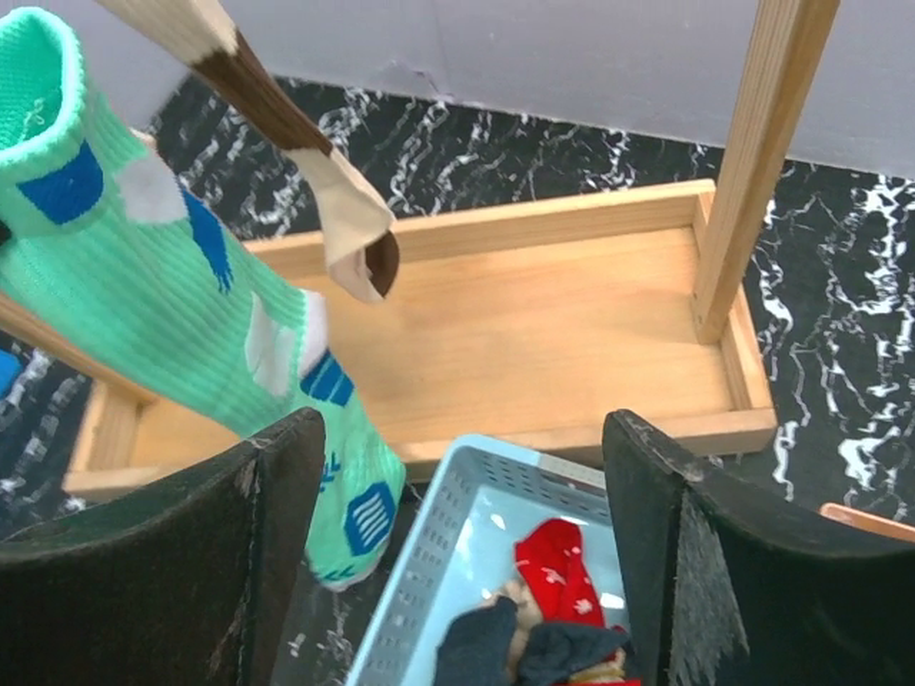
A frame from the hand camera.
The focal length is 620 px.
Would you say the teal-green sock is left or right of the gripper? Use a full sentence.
Aligning the TCP with the teal-green sock requires a shift to the left.
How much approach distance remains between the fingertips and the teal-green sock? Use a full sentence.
Projected onto the approach axis, the distance from the fingertips to the teal-green sock comes to 6.7 cm.
